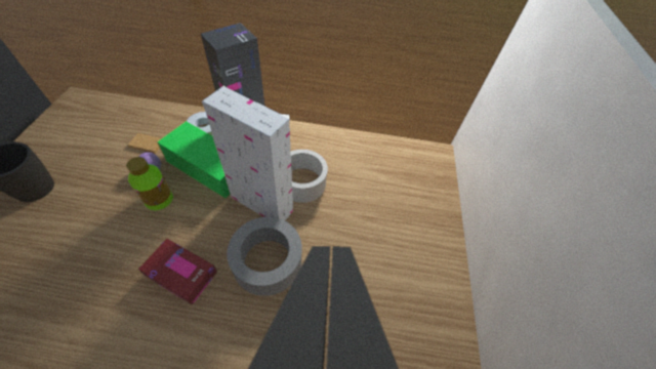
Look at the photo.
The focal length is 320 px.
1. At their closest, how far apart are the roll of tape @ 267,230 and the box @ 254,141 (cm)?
1.0
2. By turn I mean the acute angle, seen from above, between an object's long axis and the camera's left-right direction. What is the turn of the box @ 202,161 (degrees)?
32
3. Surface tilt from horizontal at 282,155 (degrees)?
90
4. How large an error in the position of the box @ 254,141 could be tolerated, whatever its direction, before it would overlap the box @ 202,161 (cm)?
0.7
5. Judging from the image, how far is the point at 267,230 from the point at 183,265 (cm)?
13.6
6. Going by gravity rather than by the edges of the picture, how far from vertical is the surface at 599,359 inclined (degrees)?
0
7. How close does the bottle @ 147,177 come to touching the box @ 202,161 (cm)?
4.5
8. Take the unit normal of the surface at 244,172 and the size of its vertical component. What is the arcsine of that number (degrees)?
0
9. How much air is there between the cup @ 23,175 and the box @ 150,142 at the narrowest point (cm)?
13.6
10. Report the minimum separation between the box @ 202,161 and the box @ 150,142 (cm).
3.5
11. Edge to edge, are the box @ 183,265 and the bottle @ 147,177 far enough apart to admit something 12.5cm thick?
No
